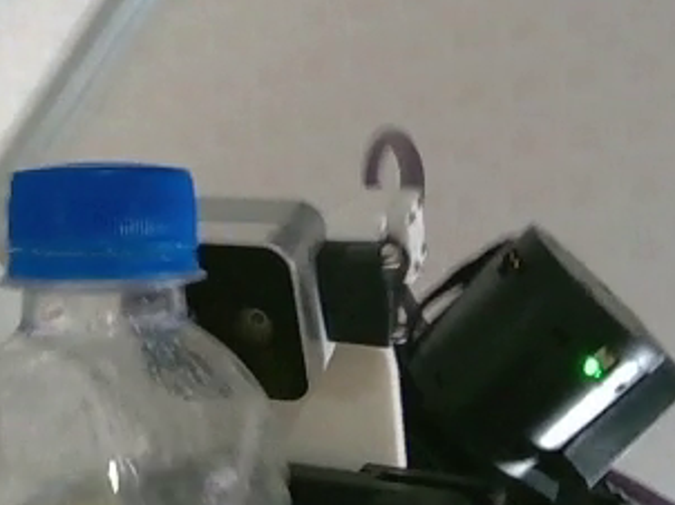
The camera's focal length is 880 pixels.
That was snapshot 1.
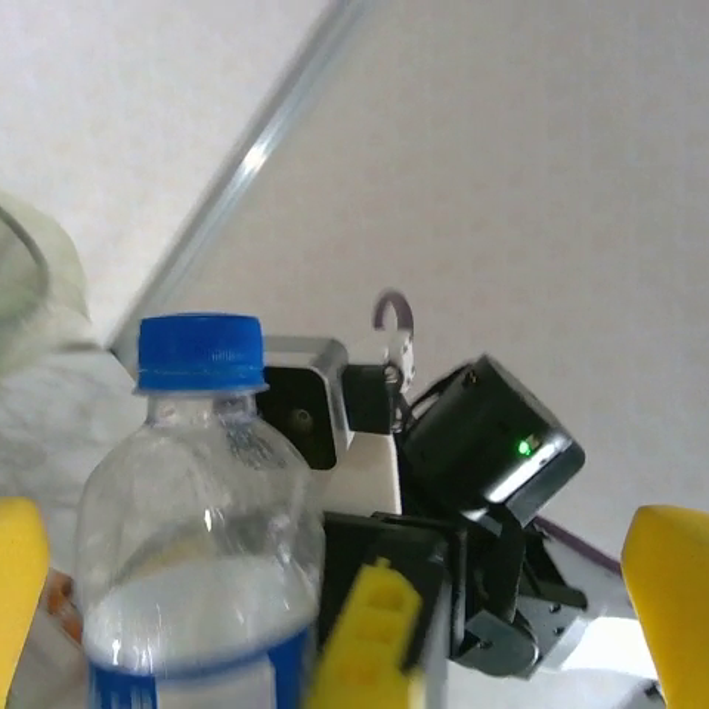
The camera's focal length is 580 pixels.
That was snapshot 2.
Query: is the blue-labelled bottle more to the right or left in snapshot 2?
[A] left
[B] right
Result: A
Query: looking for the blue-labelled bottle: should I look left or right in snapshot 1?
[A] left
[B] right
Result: A
